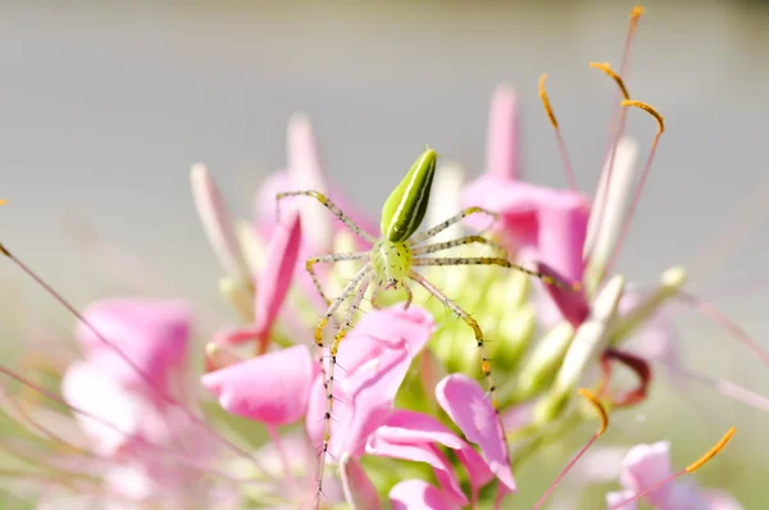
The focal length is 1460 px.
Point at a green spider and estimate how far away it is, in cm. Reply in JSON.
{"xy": [397, 268], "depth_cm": 17.7}
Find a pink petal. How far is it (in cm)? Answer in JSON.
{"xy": [368, 376], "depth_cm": 15.5}
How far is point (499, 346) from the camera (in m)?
0.191
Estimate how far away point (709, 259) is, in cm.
21.8
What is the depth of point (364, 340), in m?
0.157
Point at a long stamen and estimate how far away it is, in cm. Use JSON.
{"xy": [618, 113], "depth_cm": 18.4}
